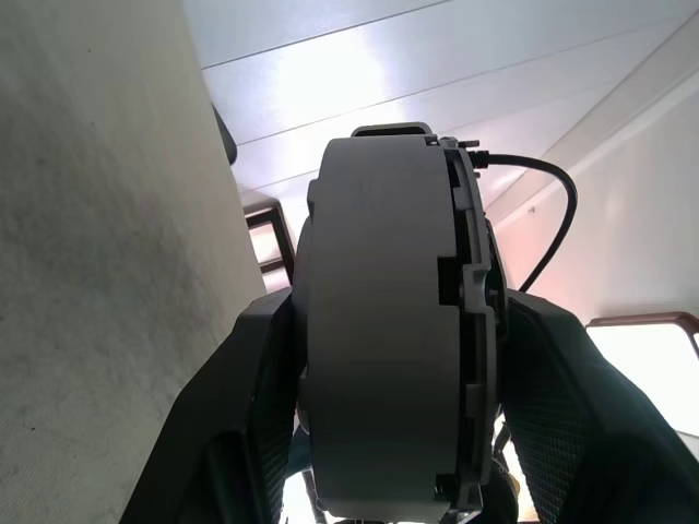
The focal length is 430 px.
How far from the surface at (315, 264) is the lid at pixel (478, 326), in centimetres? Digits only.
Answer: 3.3
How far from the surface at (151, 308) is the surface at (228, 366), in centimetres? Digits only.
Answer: 18.9
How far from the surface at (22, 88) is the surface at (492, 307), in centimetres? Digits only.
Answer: 20.1
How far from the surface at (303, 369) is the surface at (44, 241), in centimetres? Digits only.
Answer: 13.4
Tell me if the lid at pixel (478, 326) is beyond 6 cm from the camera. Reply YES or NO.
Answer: YES.
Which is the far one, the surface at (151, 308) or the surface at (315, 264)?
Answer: surface at (151, 308)
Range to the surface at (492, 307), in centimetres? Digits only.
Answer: 8.5
